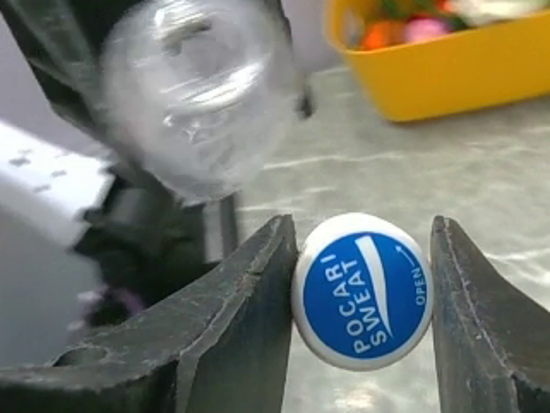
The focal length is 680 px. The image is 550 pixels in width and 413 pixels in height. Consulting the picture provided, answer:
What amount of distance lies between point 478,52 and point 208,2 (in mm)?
448

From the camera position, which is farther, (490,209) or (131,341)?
(490,209)

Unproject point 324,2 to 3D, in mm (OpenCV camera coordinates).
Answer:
(60, -248, 807)

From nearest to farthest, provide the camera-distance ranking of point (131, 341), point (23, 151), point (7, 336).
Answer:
point (131, 341) < point (23, 151) < point (7, 336)

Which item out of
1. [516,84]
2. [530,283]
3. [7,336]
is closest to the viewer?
[530,283]

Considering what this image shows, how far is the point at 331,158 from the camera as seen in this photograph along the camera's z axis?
729 mm

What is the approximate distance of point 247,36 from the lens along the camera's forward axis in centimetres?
21.8

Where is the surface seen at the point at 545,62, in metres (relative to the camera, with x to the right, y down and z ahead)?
(0.256, -0.136, 0.602)

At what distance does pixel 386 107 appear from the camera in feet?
2.255

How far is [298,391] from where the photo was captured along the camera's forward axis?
57.7cm

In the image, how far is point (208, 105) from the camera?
8.41 inches

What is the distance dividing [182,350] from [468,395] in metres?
0.034

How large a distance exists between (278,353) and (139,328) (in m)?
0.040

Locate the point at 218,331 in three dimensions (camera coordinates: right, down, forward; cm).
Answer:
(-0.7, 1.6, 8.8)

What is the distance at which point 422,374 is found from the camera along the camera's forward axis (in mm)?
537

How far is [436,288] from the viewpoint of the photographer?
127mm

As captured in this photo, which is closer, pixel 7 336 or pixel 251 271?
pixel 251 271

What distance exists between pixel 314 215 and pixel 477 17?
25.4 centimetres

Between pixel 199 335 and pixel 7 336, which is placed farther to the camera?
pixel 7 336

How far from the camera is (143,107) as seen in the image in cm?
21.8

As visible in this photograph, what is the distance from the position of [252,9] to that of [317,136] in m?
0.541

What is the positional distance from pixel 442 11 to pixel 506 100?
0.372 ft

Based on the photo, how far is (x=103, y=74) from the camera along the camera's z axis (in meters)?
0.243
